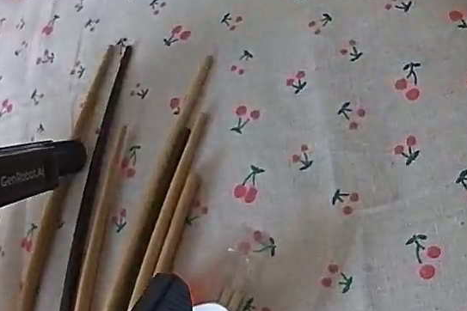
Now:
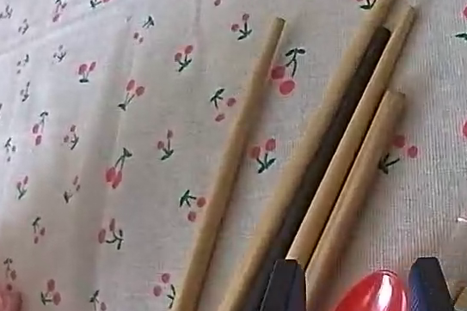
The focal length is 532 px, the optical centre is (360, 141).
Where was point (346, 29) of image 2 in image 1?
[164, 130]
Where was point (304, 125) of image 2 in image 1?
[142, 198]
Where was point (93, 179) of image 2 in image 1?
[13, 247]
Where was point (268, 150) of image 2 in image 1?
[122, 217]
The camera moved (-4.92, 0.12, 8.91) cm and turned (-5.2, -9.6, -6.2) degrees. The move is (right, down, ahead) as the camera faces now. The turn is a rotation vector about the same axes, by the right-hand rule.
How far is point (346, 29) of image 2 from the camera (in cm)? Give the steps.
In image 1: (164, 130)
Lens distortion: too large to triangulate
Depth by eye: about 18.5 cm
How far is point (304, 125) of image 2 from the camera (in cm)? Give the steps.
In image 1: (142, 198)
Lens distortion: too large to triangulate
Depth by eye: about 17.8 cm
